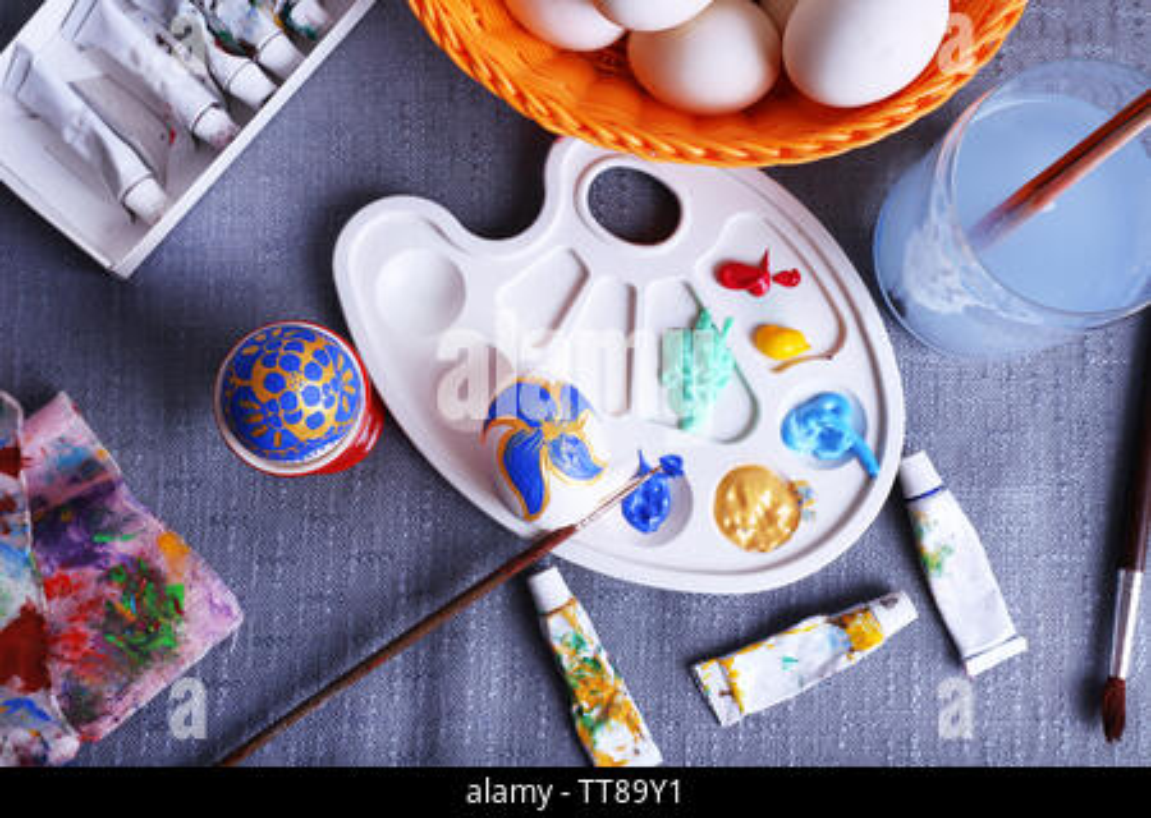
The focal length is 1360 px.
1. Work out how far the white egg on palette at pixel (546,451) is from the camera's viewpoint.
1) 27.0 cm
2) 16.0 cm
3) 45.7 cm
3
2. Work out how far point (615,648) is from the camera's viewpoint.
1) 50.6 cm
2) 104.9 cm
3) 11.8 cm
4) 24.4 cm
1
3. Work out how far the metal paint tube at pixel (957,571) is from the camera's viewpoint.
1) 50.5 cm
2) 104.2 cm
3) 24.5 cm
1
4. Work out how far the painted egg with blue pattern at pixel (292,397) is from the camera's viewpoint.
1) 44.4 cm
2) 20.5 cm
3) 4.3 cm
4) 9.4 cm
1
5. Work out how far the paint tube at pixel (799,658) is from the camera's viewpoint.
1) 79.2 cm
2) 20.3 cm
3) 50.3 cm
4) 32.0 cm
3
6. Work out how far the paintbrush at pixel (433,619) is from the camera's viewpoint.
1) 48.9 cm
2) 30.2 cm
1
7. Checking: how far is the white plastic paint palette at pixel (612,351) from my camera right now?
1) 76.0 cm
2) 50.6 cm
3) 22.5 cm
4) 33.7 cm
2
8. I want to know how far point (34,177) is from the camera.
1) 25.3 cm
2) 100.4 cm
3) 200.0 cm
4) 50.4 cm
4
